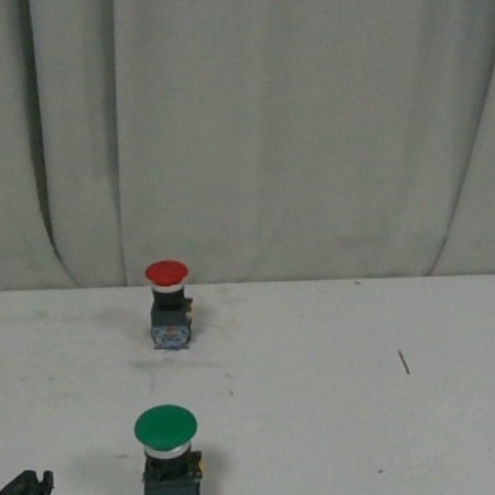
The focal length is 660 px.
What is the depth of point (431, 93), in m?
0.602
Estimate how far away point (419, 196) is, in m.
0.661
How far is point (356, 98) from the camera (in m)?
0.598
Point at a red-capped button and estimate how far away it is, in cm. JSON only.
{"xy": [166, 272], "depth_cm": 58.3}
